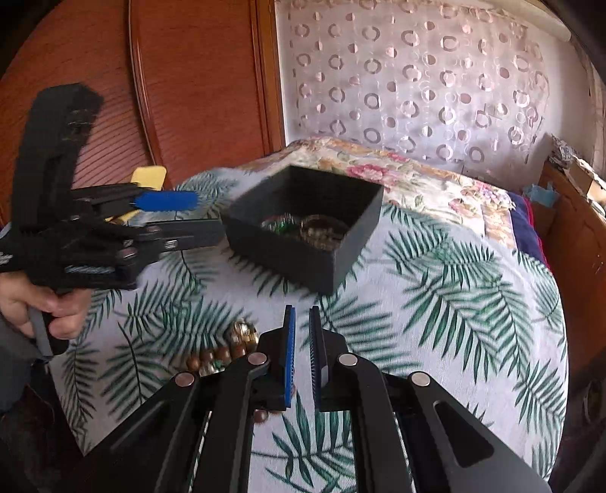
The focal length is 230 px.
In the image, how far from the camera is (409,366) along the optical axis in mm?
150

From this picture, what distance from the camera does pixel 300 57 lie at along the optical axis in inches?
61.48

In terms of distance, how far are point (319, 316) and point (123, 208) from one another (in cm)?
16.9

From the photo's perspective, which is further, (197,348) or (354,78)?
(354,78)

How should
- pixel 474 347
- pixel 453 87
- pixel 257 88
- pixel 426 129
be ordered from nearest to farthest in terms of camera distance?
pixel 474 347 < pixel 257 88 < pixel 453 87 < pixel 426 129

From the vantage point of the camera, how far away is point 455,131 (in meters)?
1.362

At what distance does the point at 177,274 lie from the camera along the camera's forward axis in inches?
9.36

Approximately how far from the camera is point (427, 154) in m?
1.628

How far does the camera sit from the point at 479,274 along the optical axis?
0.204m

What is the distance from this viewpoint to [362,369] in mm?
72

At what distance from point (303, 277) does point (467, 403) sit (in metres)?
0.179

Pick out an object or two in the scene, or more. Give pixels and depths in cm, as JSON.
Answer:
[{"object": "wooden headboard", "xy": [171, 95], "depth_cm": 66.7}]

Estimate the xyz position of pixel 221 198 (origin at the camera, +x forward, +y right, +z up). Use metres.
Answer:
(0.358, -0.132, 0.094)

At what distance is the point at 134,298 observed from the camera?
0.703 ft

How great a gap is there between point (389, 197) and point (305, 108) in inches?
63.52

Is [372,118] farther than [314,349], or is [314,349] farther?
[372,118]

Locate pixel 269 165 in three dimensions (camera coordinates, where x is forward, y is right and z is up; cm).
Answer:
(103.5, -15.4, 42.2)

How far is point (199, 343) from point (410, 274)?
0.685 feet
